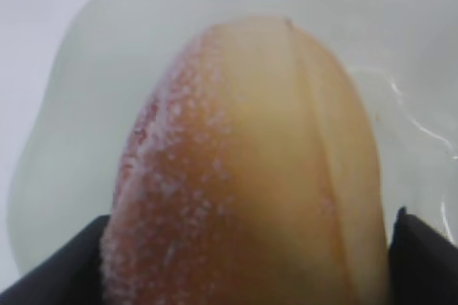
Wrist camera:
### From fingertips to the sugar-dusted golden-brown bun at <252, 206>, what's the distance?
37 millimetres.

